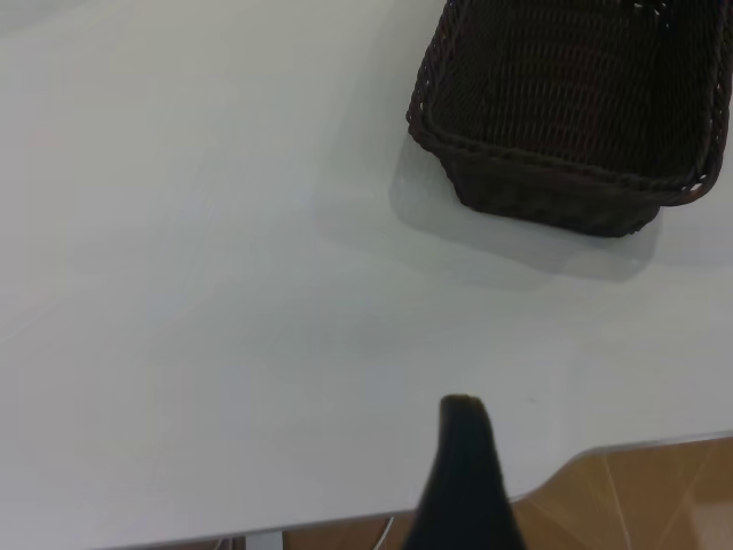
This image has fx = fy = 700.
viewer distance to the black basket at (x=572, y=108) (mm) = 585
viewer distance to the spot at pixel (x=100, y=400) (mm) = 489
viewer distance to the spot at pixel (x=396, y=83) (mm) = 612
